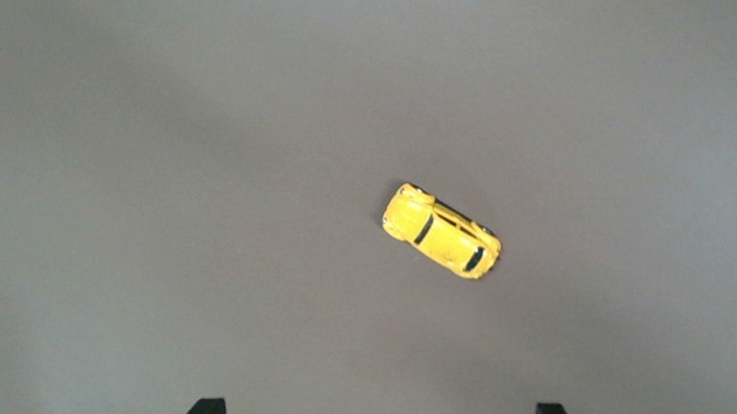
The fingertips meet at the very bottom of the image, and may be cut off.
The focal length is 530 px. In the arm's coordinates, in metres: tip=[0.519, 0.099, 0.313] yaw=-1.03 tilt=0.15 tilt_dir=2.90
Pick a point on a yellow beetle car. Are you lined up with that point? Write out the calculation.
Yellow beetle car: pixel (418, 219)
Where the gripper would land: (439, 219)
Error right in the picture ≈ -0.017 m
Error up in the picture ≈ 0.000 m
Picture right, in the arm's axes = (cos(yaw), sin(yaw)) = (cos(-1.03), sin(-1.03)) = (0.515, -0.857)
Picture up, in the arm's axes = (-sin(yaw), cos(yaw)) = (0.857, 0.515)
Move = error right · picture right + error up · picture up = -0.017 · (0.515, -0.857) + 0.000 · (0.857, 0.515) = (-0.009, 0.015) m
Goal = tip + move = (0.519, 0.099) + (-0.009, 0.015) = (0.510, 0.114) m
Length of the move = √((-0.009)² + 0.015²) = 0.017 m
Lined up (within 0.02 m)? 0.017 < 0.02, so yes
